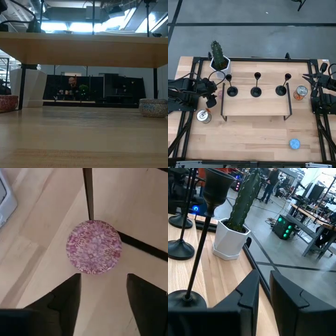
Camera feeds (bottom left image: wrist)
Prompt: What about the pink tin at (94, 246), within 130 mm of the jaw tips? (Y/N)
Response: Y

